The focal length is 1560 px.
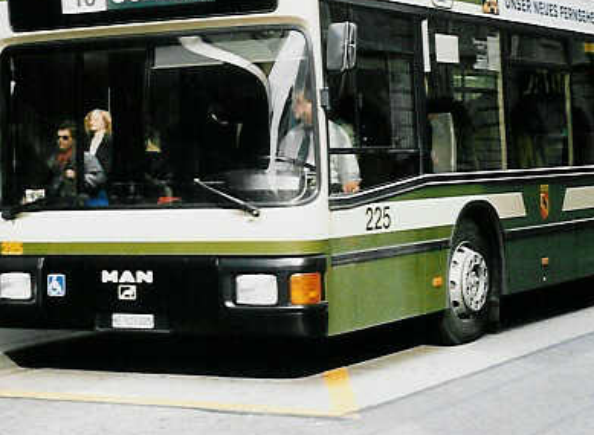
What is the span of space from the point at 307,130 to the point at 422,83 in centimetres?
168

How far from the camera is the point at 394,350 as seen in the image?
11.2 m

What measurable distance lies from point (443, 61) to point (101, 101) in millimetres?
2586

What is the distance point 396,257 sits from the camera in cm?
1029

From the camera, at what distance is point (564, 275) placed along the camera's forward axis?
13025mm

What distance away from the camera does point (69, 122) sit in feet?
32.8

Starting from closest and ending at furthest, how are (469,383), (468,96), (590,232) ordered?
(469,383)
(468,96)
(590,232)

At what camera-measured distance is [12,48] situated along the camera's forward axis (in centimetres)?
1027

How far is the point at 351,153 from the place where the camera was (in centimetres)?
975

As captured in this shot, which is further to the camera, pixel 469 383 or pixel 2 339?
pixel 2 339

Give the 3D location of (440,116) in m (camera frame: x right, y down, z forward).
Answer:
(1.01, -0.71, 10.96)

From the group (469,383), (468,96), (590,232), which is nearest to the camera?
(469,383)

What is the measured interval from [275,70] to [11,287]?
2.31 m

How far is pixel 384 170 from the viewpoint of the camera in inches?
400

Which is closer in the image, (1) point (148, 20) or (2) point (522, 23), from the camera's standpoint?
(1) point (148, 20)

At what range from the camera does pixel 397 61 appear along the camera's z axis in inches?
410

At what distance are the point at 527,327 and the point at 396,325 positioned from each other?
106cm

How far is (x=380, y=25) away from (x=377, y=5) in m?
0.14

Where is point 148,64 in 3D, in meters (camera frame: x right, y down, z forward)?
(-0.93, -0.96, 9.79)

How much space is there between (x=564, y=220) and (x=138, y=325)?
4.63m

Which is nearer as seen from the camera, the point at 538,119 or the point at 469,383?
the point at 469,383

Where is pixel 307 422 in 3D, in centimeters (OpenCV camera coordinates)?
(6, 108, 831)

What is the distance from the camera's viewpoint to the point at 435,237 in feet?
35.6
